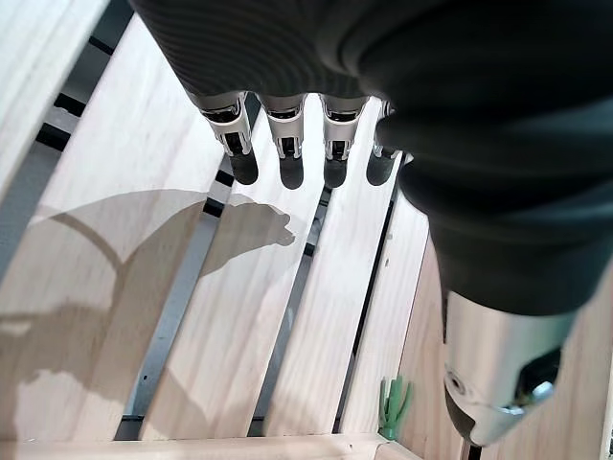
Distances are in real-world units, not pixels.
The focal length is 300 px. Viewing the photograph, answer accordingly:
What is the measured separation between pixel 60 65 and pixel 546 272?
172 mm

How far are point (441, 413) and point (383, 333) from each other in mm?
71

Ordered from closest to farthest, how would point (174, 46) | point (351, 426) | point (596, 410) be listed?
point (174, 46)
point (596, 410)
point (351, 426)

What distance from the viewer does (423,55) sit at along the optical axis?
4.6cm

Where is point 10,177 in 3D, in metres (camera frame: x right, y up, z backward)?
(-0.115, 0.027, -0.113)

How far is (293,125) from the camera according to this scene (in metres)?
0.13

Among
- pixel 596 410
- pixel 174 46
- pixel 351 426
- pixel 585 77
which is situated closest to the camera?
pixel 585 77

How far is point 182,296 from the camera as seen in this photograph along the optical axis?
15.5cm

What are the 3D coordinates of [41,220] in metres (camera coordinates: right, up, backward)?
(-0.108, 0.011, -0.119)

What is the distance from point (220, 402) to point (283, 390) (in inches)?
1.66

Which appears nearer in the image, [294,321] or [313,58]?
[313,58]

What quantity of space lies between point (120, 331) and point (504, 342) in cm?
15.2

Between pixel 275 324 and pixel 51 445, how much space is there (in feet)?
0.37

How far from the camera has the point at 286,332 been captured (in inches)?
7.70

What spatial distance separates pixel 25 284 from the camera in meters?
0.12

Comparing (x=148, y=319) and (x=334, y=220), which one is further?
(x=334, y=220)

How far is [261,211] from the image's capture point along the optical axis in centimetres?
18.0

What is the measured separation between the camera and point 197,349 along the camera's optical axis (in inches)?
6.38

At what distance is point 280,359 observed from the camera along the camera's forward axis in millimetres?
194

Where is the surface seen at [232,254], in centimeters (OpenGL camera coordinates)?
(-4.6, -0.4, -17.0)

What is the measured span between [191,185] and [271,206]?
0.159ft

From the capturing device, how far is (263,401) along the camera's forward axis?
189 mm
